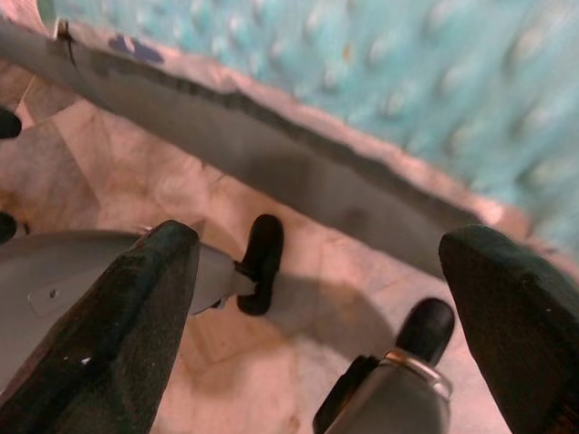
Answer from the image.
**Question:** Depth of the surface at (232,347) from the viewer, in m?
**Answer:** 0.734 m

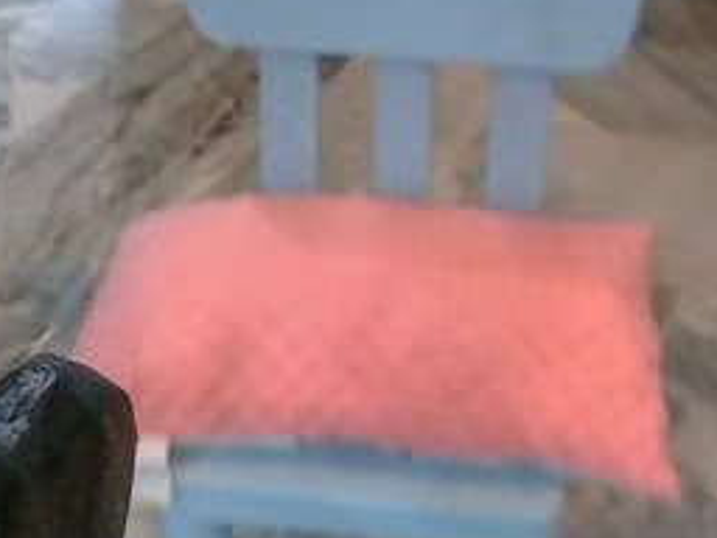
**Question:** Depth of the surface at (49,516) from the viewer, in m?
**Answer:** 0.083 m

